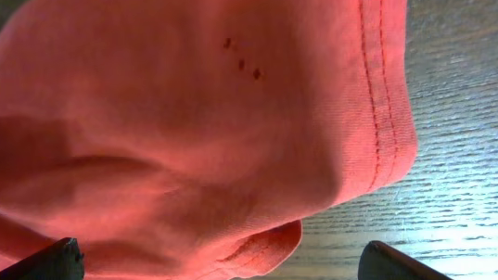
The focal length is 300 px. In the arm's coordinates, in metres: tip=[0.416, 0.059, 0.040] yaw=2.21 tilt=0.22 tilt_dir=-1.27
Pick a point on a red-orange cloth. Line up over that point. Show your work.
Red-orange cloth: pixel (181, 109)
Spot straight below the gripper: (238, 198)
Gap right in the picture ≈ -0.023 m
Gap up in the picture ≈ 0.037 m
Picture right, in the arm's axes = (cos(yaw), sin(yaw)) = (cos(2.21), sin(2.21)) = (-0.597, 0.803)
Picture up, in the arm's axes = (-sin(yaw), cos(yaw)) = (-0.803, -0.597)
Move = gap right × picture right + gap up × picture up = -0.023 × (-0.597, 0.803) + 0.037 × (-0.803, -0.597) = (-0.016, -0.041) m
New position = tip + move = (0.416, 0.059) + (-0.016, -0.041) = (0.400, 0.018) m
Length of the move = √((-0.016)² + (-0.041)²) = 0.044 m
Lined up already (within 0.02 m)? 0.044 ≥ 0.02, so no
